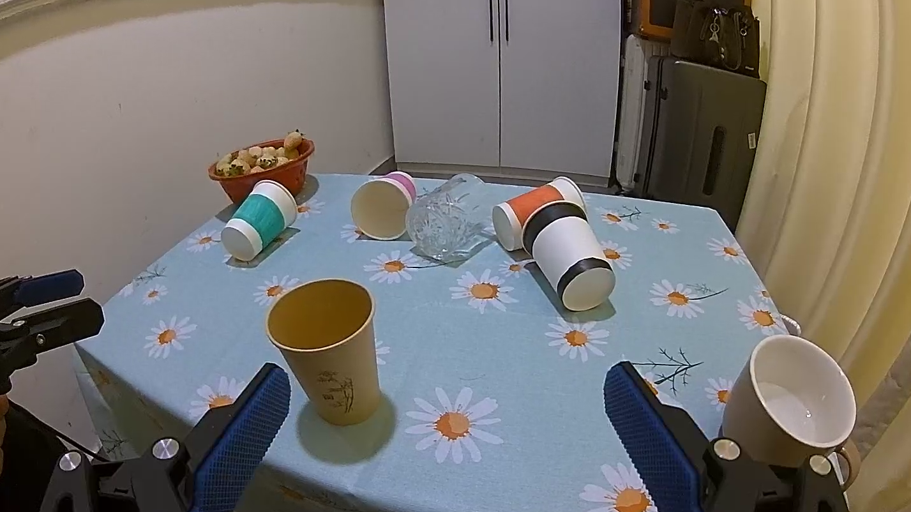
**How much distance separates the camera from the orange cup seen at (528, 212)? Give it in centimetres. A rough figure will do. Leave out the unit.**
41

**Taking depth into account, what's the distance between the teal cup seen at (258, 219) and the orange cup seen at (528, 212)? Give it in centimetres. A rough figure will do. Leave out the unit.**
32

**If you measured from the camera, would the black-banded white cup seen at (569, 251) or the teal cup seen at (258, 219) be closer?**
black-banded white cup

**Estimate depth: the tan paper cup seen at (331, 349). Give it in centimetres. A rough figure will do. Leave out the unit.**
21

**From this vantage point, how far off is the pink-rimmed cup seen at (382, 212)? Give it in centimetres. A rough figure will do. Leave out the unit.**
47

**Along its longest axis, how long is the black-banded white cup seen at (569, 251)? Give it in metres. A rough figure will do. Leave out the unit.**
0.11

